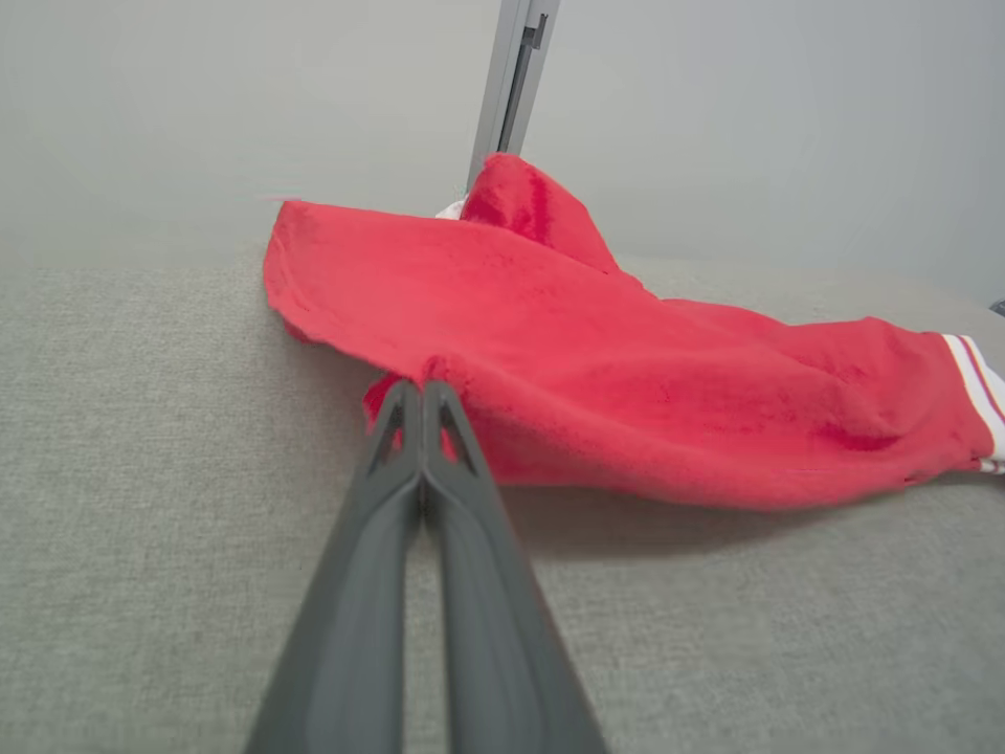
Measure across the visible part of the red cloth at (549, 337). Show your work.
Real size: about 33.8 cm
Edges: (276, 223), (904, 485)
Size in the image = sqrt((904 - 276)^2 + (485 - 223)^2) = 680 px
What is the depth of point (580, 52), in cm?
58.0
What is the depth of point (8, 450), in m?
0.176
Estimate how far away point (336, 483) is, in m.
0.182
